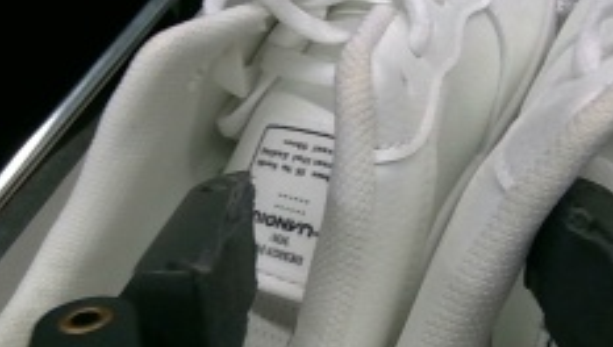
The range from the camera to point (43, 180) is 27.5 centimeters.
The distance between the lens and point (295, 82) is 16.0 centimeters.
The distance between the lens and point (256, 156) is 15.9 centimeters.
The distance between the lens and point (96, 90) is 28.5 centimeters.
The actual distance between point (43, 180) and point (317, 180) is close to 17.9 centimeters.
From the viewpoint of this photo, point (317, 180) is 14.7 centimeters away.
